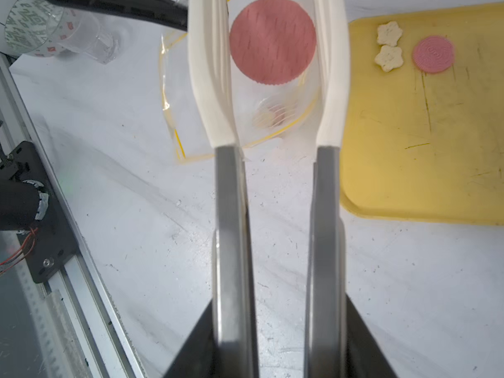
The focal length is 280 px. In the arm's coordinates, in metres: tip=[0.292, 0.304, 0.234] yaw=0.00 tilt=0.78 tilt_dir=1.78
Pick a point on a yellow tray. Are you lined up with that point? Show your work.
Yellow tray: pixel (472, 144)
Going straight down, the gripper lands at: (282, 308)
Offset right in the picture ≈ 0.159 m
Offset up in the picture ≈ 0.113 m
Picture right, in the arm's axes = (cos(yaw), sin(yaw)) = (cos(0.00), sin(0.00)) = (1.000, 0.000)
Picture up, in the arm's axes = (-sin(yaw), cos(yaw)) = (0.000, 1.000)
Move = offset right × picture right + offset up × picture up = 0.159 × (1.000, 0.000) + 0.113 × (0.000, 1.000) = (0.159, 0.113) m
New position = tip + move = (0.292, 0.304) + (0.159, 0.113) = (0.451, 0.417) m
Length of the move = √(0.159² + 0.113²) = 0.195 m
Lined up (within 0.02 m)? 0.195 ≥ 0.02, so no
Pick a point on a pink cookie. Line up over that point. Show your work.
Pink cookie: pixel (433, 51)
Going straight down, the gripper lands at: (282, 308)
Offset right in the picture ≈ 0.135 m
Offset up in the picture ≈ 0.217 m
Picture right, in the arm's axes = (cos(yaw), sin(yaw)) = (cos(0.00), sin(0.00)) = (1.000, 0.000)
Picture up, in the arm's axes = (-sin(yaw), cos(yaw)) = (0.000, 1.000)
Move = offset right × picture right + offset up × picture up = 0.135 × (1.000, 0.000) + 0.217 × (0.000, 1.000) = (0.135, 0.217) m
New position = tip + move = (0.292, 0.304) + (0.135, 0.217) = (0.427, 0.521) m
Length of the move = √(0.135² + 0.217²) = 0.256 m
Lined up to begin with (within 0.02 m)? 0.256 ≥ 0.02, so no
